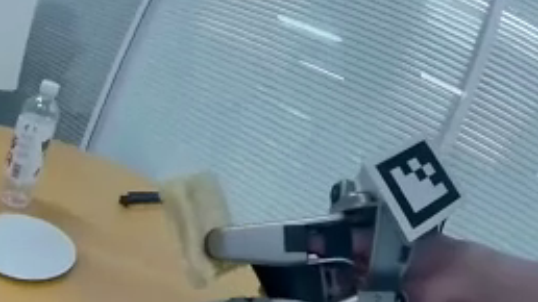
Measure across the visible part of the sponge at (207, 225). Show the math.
Actual size ~ 4.3 cm
Edges: (176, 237), (229, 218)
Apparent size = sqrt((229 - 176)**2 + (237 - 218)**2) = 56 px
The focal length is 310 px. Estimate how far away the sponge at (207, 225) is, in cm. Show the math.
Depth = focal length * actual size / apparent size = 310 * 4.3 / 56 = 23.8 cm
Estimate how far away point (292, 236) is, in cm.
21.3
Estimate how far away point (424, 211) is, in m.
0.198
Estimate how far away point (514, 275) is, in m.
0.199
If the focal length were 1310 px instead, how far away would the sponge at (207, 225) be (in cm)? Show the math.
Depth = focal length * actual size / apparent size = 1310 * 4.3 / 56 = 100.6 cm
